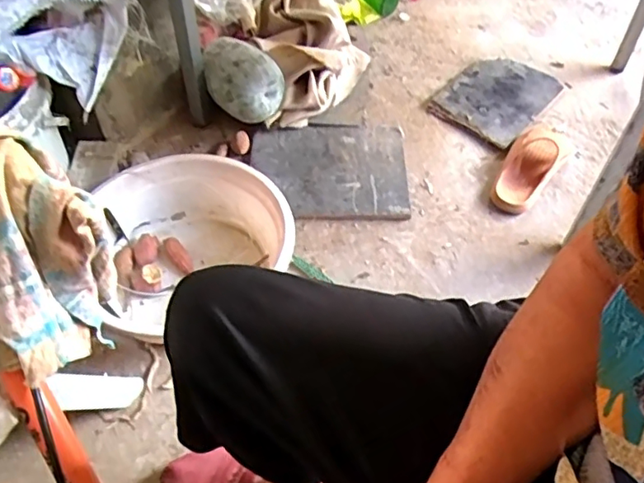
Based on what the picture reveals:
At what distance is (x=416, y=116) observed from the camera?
3.913ft

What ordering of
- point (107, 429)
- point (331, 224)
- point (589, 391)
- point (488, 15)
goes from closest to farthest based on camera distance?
1. point (589, 391)
2. point (107, 429)
3. point (331, 224)
4. point (488, 15)

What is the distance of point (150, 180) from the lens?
3.000 ft

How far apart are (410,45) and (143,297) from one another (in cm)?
90.7

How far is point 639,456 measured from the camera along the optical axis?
25.2 centimetres

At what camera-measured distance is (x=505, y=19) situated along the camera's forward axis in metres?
1.47

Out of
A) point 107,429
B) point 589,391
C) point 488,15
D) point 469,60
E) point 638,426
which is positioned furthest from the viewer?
point 488,15

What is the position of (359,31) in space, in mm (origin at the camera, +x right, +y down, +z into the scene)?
(95, -527, 1404)

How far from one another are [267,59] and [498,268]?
556 millimetres

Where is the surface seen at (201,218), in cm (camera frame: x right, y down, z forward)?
(-21.5, -4.1, 100.0)

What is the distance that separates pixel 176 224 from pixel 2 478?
45.6 cm

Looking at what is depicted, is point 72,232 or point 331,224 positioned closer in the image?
point 72,232

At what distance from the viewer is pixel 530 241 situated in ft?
3.25

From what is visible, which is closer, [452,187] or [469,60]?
[452,187]

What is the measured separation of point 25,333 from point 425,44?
1162 mm

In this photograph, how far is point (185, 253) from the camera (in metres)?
0.93

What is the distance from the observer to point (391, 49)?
1383 mm

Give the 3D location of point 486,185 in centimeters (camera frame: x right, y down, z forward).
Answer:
(31.7, -10.7, 107.6)

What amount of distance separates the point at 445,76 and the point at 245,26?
0.46 metres

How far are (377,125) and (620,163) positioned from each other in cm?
49.9

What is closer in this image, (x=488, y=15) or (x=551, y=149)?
(x=551, y=149)

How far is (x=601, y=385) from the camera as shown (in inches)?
11.14

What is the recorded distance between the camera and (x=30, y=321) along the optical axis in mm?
515
